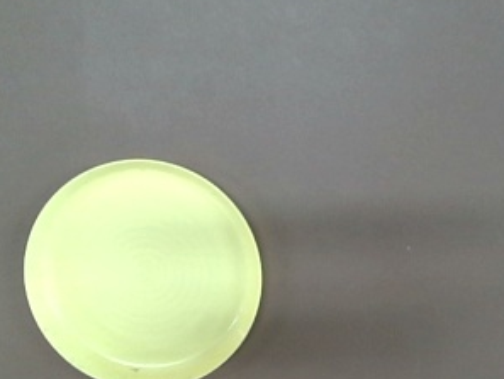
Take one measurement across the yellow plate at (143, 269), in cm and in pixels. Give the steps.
Real span ≈ 18.7 cm
Opposite edges: (24, 275), (260, 275)
Span in the image = 260 - 24 = 236 px
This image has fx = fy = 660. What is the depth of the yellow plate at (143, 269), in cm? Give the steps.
Distance = focal length * real span / span in the image = 660 * 18.7 / 236 = 52.3 cm
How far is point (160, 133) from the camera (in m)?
0.507
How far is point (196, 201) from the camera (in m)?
0.515
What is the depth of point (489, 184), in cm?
51.0
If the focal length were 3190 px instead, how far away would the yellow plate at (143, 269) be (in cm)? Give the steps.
Distance = focal length * real span / span in the image = 3190 * 18.7 / 236 = 252.8 cm
